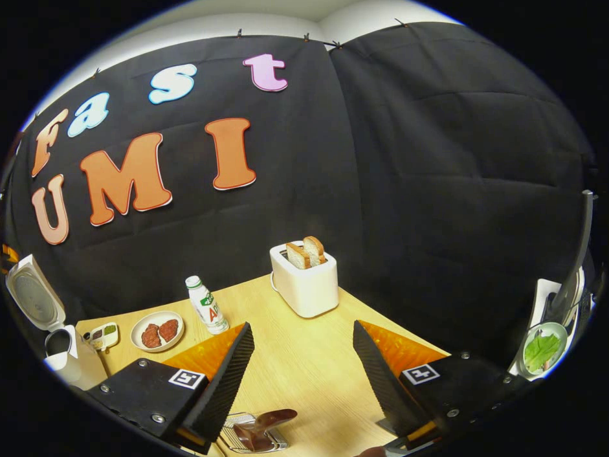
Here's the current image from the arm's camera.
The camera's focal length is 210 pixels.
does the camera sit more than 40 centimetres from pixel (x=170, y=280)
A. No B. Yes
B.
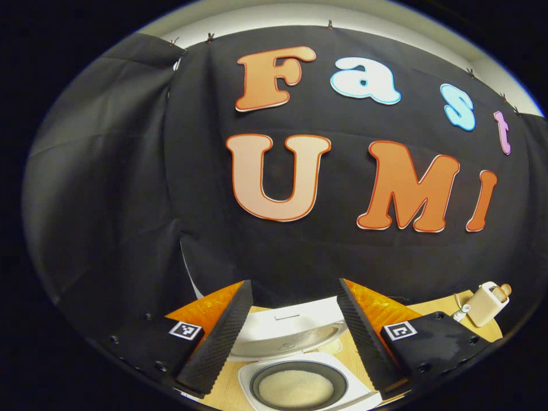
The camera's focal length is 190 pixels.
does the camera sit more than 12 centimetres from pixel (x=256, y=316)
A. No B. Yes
B.
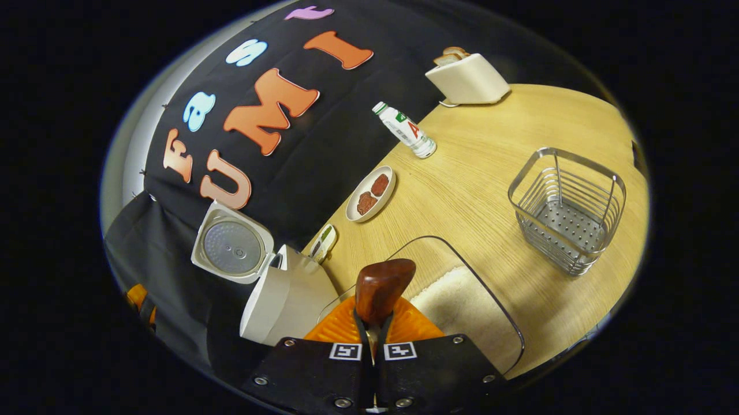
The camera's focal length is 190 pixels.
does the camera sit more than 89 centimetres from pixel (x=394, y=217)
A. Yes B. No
B.
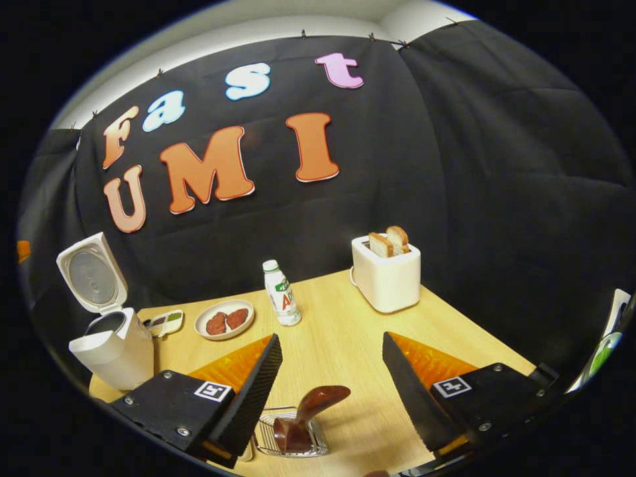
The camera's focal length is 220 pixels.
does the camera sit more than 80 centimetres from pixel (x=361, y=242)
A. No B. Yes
A.
